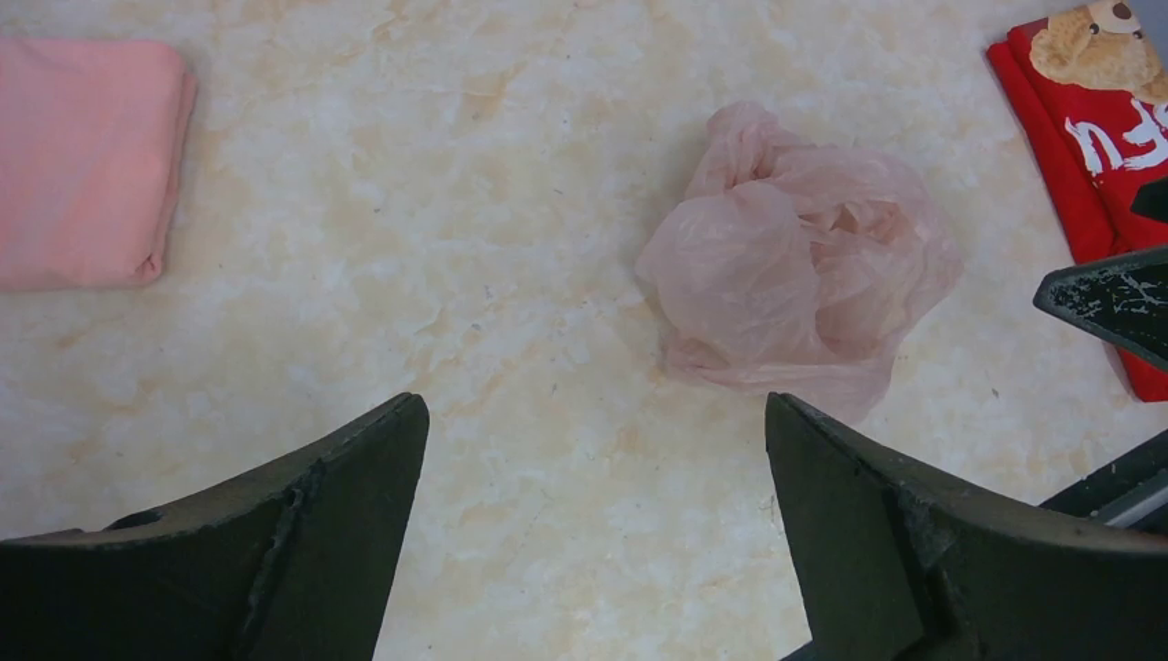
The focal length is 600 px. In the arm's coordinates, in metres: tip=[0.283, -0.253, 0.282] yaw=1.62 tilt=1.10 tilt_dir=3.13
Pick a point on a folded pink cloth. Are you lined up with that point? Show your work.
Folded pink cloth: at (81, 159)
Going straight down, the gripper lands at: (548, 446)
Offset right in the image ≈ -0.302 m
Offset up in the image ≈ 0.175 m
Image right, in the arm's axes = (cos(yaw), sin(yaw)) = (cos(1.62), sin(1.62)) = (-0.049, 0.999)
Image up, in the arm's axes = (-sin(yaw), cos(yaw)) = (-0.999, -0.049)
Move = offset right · image right + offset up · image up = -0.302 · (-0.049, 0.999) + 0.175 · (-0.999, -0.049) = (-0.160, -0.310) m
New position = tip + move = (0.283, -0.253) + (-0.160, -0.310) = (0.123, -0.563) m
Length of the move = √((-0.160)² + (-0.310)²) = 0.349 m
Lined up (within 0.02 m)? 0.349 ≥ 0.02, so no
